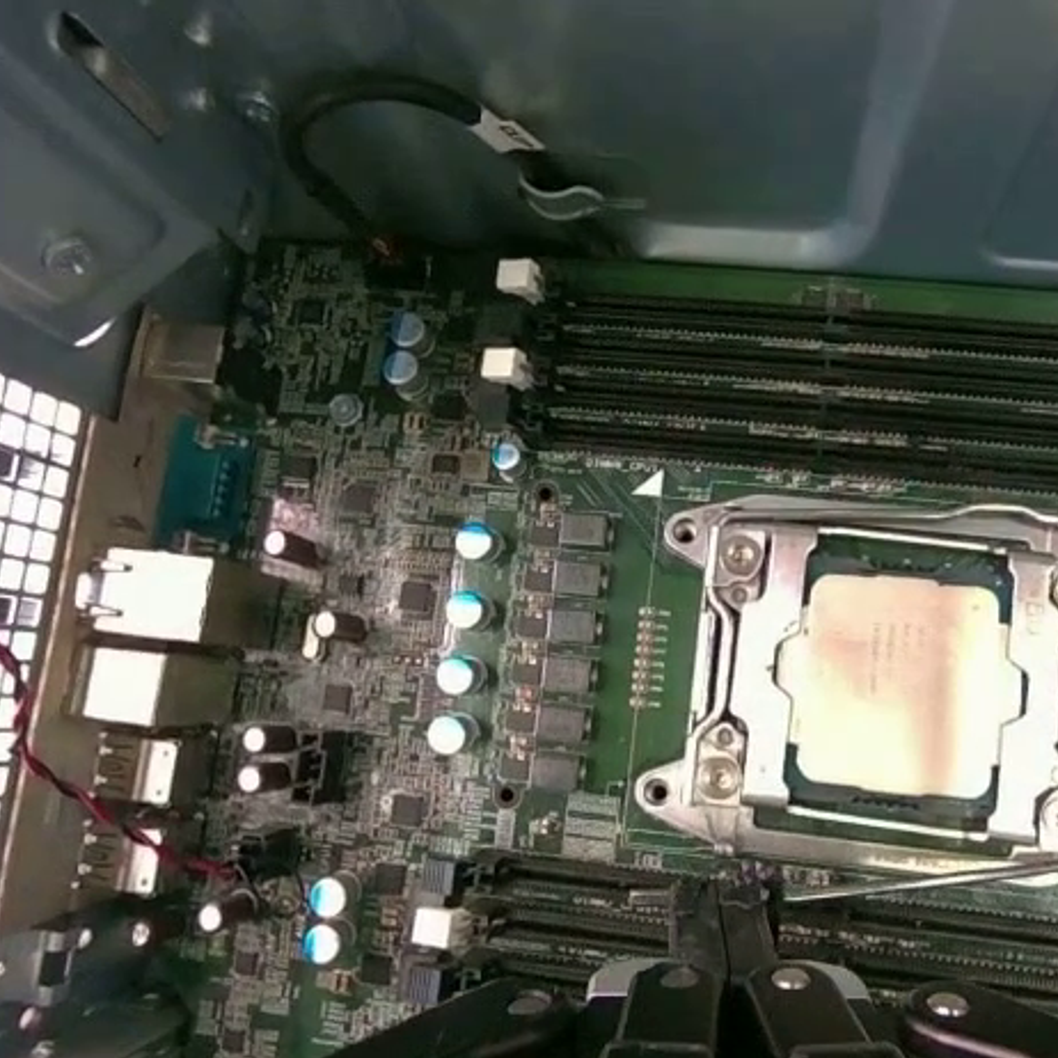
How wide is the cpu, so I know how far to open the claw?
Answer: 5.0 cm, roughly.
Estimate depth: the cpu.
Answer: Somewhere near 18.5 cm.
